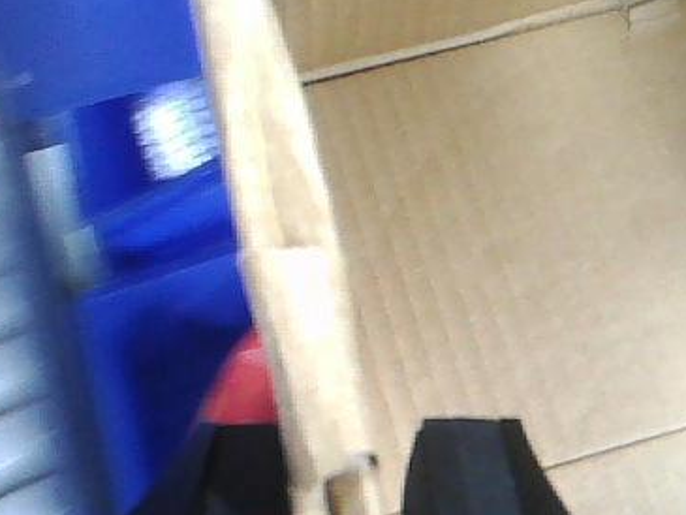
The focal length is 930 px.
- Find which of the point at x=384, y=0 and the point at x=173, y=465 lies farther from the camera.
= point at x=384, y=0
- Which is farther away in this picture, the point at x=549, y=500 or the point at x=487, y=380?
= point at x=487, y=380
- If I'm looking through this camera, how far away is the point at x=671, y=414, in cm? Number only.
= 30.0
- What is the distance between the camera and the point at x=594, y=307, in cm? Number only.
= 31.0
